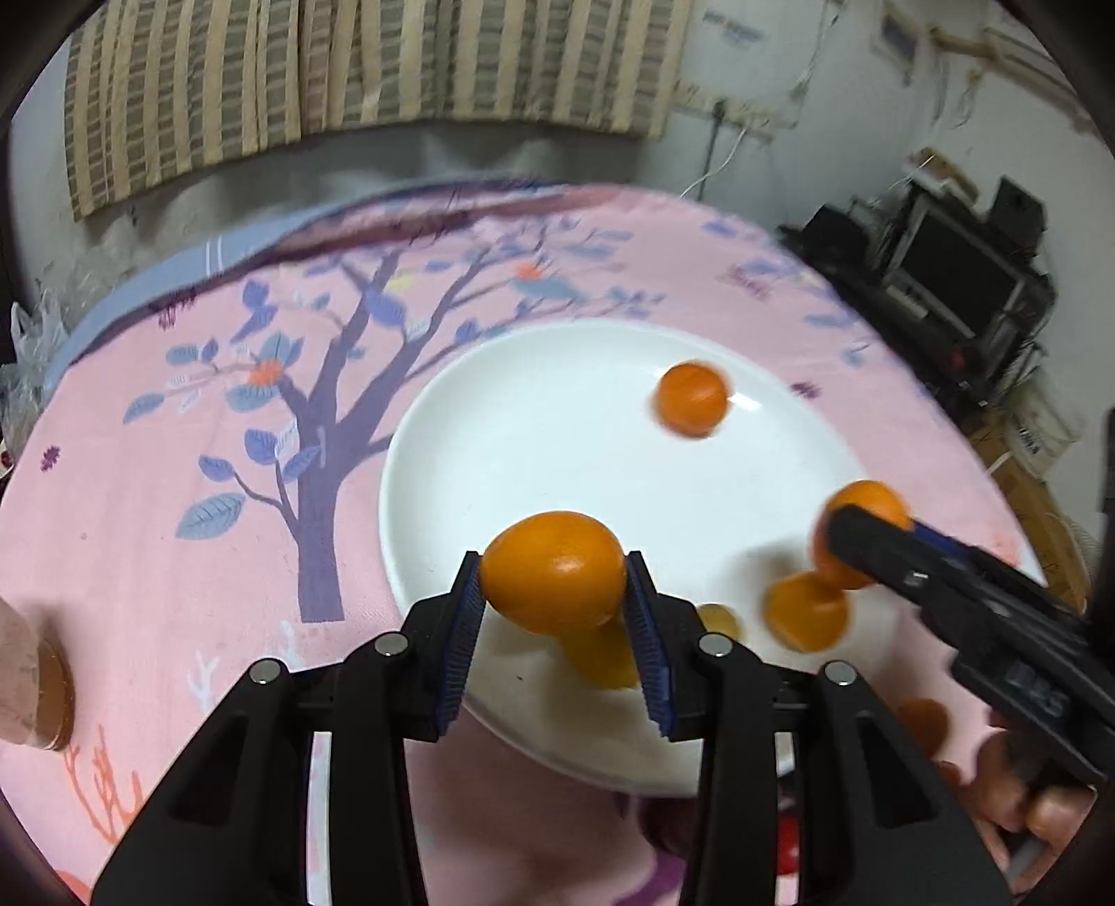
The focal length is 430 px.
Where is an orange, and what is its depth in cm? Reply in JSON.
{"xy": [555, 571], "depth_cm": 10.0}
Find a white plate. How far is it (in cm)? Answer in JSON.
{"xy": [543, 419], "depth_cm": 23.4}
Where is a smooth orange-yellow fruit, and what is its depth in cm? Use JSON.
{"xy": [803, 608], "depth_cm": 14.8}
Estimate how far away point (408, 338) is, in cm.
28.0
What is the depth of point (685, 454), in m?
0.237
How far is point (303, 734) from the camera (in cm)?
6.2
